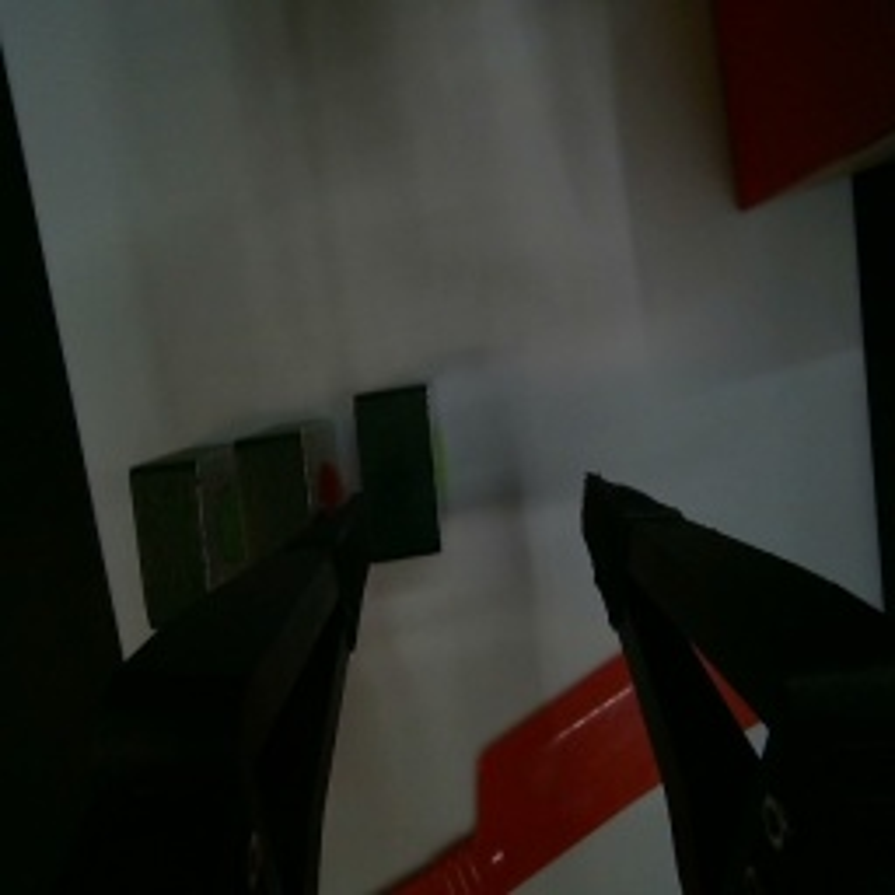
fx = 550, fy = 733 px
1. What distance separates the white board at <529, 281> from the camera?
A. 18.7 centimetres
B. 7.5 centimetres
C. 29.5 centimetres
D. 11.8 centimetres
A
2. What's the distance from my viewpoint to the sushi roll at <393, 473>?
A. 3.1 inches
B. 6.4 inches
B
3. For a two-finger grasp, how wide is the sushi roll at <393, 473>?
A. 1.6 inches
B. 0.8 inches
B
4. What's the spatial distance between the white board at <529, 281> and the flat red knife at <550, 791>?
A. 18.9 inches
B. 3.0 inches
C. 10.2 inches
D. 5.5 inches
D
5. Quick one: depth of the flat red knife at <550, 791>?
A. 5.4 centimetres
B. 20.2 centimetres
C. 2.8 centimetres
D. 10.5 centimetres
B
